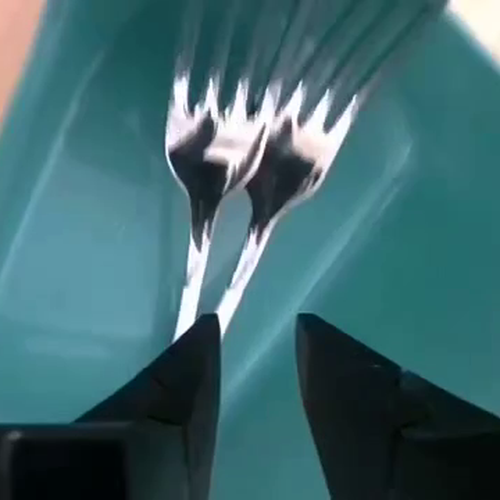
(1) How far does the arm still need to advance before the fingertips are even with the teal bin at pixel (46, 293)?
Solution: Around 39 mm
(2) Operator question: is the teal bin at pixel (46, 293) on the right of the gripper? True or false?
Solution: False
